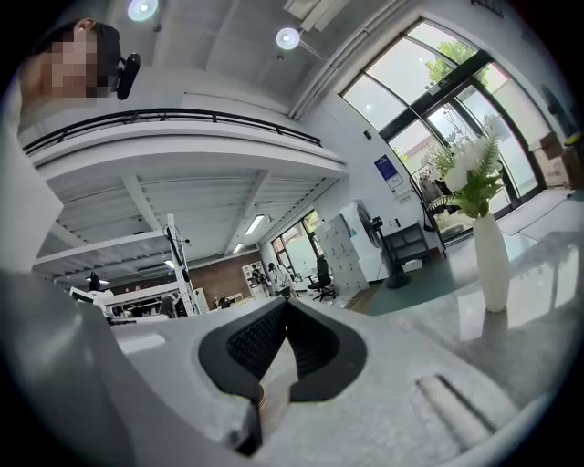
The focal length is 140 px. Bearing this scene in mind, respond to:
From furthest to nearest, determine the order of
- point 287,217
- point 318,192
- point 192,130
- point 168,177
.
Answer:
1. point 287,217
2. point 318,192
3. point 168,177
4. point 192,130

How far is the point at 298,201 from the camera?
4352mm

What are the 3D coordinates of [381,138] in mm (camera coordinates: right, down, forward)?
(2001, -1965, 2294)

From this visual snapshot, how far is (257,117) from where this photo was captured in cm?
280.3

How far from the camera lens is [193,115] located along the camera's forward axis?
1.659 metres

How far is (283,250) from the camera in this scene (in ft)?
19.427

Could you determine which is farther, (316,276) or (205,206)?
(316,276)

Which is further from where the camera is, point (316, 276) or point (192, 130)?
point (316, 276)

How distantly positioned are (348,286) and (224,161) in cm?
352.3

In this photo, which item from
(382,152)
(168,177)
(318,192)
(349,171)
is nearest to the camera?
(168,177)

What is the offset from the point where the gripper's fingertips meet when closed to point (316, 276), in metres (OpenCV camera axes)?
(0.928, 1.492, 4.262)

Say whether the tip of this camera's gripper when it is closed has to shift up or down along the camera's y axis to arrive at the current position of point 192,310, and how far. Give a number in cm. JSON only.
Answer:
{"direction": "down", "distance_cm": 54.1}

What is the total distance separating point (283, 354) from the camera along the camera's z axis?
0.395 meters

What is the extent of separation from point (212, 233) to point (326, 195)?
3628 millimetres

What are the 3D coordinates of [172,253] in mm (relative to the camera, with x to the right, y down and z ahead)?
(-915, 184, 903)

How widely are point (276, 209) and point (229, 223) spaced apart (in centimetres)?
147.3

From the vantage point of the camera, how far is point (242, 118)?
2144mm

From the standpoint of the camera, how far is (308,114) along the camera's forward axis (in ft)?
11.568

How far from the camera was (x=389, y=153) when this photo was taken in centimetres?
225.7

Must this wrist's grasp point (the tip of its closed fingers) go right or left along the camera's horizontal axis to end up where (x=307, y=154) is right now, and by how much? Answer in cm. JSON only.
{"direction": "right", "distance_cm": 35.2}

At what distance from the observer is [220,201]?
2713mm

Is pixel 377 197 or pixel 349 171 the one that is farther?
pixel 349 171

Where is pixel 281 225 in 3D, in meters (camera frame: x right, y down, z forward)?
(-0.271, -0.172, 5.528)

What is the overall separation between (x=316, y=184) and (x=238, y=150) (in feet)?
8.572

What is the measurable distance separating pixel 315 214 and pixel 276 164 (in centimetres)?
286.0

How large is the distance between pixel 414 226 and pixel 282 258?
4.898 metres

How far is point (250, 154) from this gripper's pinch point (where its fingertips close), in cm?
185.4
